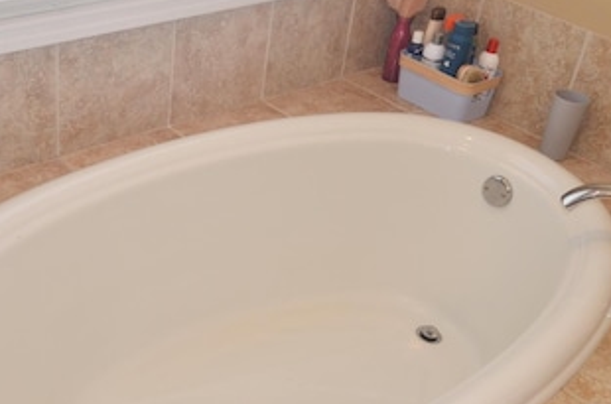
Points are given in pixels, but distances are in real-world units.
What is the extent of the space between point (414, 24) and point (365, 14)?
15 cm

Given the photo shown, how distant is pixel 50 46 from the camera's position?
1669 millimetres

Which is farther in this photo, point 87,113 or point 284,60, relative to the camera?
point 284,60

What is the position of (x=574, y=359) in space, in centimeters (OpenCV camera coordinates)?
(45, 27, 153)

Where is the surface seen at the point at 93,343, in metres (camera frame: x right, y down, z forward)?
(-0.43, 0.29, 1.76)

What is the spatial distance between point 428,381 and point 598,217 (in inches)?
19.9

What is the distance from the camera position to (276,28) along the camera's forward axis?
6.90 ft

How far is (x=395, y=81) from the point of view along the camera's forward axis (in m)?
2.36

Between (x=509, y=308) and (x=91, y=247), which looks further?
(x=509, y=308)

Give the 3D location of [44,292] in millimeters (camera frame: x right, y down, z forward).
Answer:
(-481, 167, 1611)

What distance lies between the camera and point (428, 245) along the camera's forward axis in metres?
2.17

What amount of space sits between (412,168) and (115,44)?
2.49ft

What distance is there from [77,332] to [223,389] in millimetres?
343

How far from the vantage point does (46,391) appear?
165 centimetres

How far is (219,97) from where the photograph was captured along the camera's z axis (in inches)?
81.2

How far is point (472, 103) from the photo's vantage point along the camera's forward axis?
221cm

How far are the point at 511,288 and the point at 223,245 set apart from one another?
0.65 meters

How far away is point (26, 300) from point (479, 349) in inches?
40.9

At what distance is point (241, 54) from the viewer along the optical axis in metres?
2.05

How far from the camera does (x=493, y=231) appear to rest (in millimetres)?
2079

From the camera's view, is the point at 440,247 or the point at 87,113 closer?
the point at 87,113
